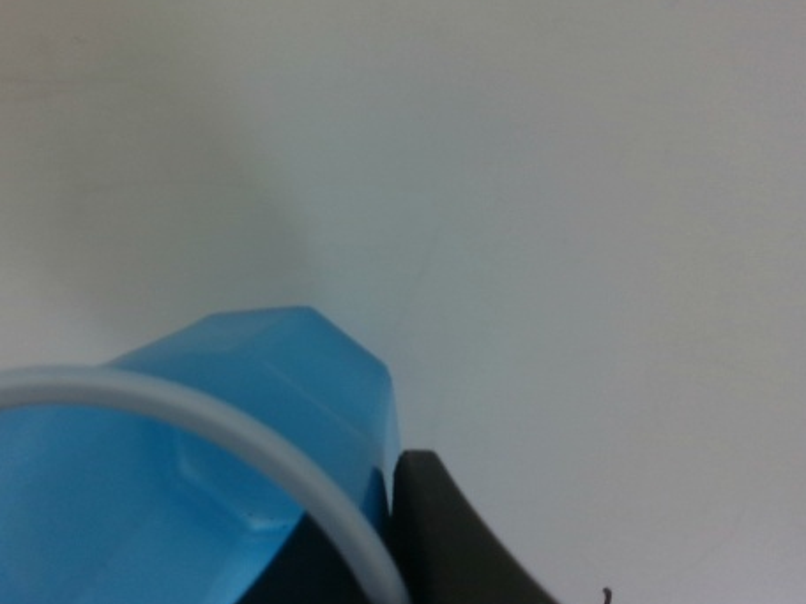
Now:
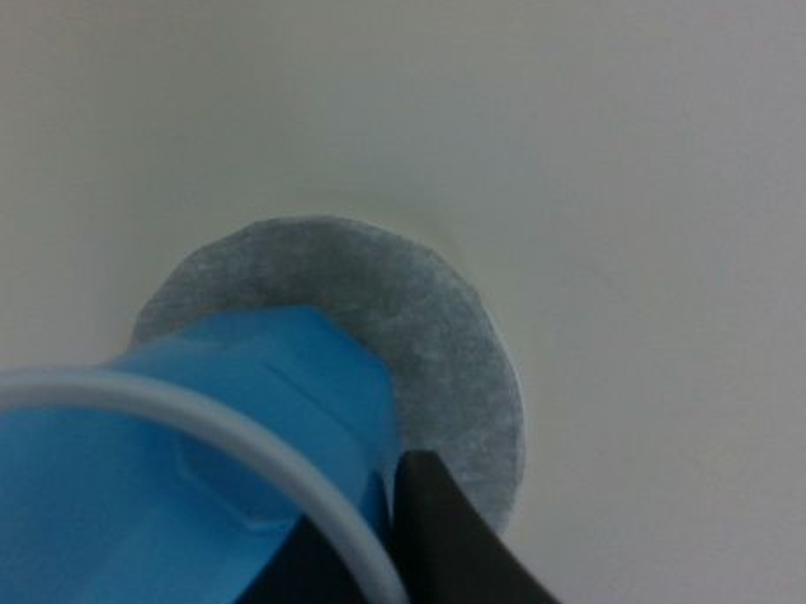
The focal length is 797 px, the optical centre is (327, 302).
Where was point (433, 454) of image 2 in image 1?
on the gripper
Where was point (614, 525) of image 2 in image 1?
out of view
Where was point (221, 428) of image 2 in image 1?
moved
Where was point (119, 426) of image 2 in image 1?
moved
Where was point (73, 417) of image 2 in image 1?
moved
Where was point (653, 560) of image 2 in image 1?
out of view
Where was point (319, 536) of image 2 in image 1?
on the gripper
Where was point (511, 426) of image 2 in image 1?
out of view
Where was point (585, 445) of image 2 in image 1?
out of view
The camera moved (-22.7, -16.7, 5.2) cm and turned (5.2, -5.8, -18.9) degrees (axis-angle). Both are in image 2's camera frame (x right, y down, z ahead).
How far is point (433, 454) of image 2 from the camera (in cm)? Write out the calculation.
Same point in image 1: it moves with the camera, so can't triangulate
Depth by eye ≈ 11.5 cm
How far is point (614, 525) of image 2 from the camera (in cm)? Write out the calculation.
Same point in image 1: out of view, so can't triangulate
Depth by eye ≈ 15.5 cm
